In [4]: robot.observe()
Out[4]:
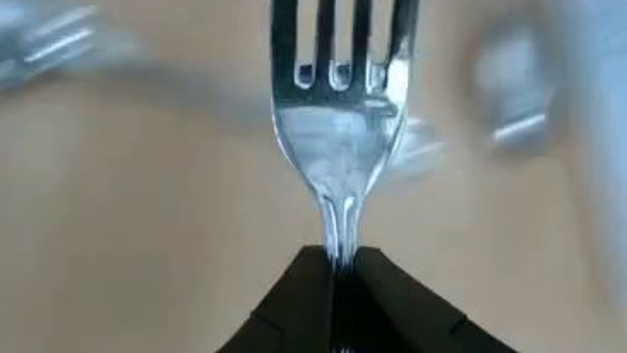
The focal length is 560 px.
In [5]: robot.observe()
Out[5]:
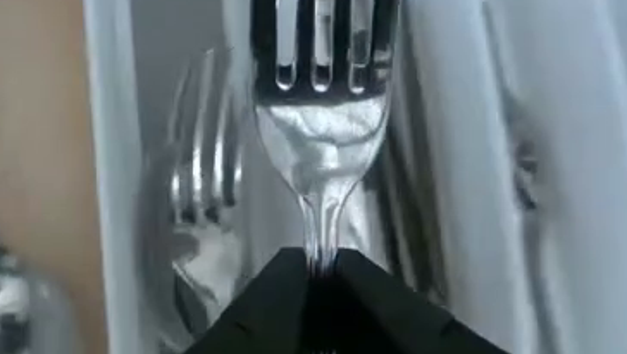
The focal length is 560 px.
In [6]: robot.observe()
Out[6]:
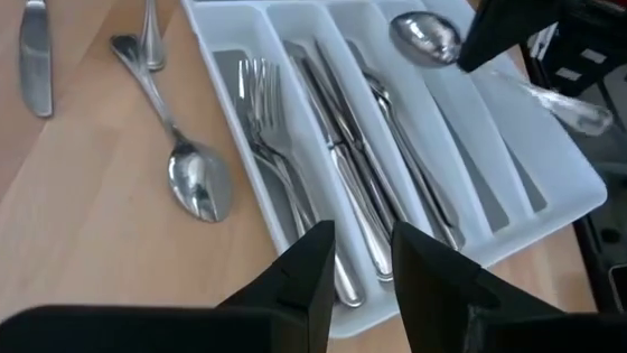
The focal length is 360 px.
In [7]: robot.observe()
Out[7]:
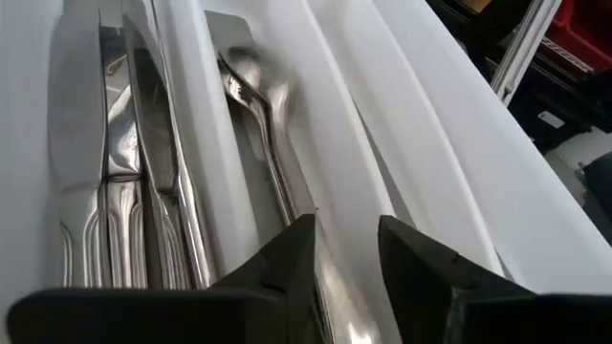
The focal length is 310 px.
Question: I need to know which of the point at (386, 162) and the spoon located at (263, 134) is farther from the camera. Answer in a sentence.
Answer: That's the point at (386, 162).

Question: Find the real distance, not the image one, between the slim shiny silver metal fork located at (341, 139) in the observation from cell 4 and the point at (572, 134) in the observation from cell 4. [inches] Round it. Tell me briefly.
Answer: About 7 inches, straight-line.

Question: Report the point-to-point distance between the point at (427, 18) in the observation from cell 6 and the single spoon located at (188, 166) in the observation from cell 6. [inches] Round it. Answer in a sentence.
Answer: The distance is about 8 inches.

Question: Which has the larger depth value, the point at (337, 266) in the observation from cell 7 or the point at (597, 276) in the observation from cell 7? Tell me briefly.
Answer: Farther: the point at (597, 276) in the observation from cell 7

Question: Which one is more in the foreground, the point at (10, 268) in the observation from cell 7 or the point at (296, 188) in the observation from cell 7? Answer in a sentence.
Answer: The point at (10, 268) in the observation from cell 7 is closer.

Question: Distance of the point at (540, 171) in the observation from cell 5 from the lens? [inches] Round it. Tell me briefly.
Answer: 9 inches or so.

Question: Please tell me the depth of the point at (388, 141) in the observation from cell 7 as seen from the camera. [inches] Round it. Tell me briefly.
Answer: Approximately 7 inches.

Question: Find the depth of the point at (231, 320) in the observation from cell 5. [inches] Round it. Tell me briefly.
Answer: 3 inches.

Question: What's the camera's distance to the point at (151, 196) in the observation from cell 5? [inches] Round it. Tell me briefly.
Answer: Close to 6 inches.

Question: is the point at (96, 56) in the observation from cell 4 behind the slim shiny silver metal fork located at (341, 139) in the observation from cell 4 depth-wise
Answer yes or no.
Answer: Yes.

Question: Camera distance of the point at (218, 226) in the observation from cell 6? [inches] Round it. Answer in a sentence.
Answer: That's 10 inches.

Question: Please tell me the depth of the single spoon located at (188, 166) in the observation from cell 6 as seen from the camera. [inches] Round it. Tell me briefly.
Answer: 10 inches or so.

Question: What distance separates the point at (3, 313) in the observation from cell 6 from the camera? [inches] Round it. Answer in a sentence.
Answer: I'd estimate 8 inches.

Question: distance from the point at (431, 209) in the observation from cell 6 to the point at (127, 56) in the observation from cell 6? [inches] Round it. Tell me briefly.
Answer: roughly 11 inches

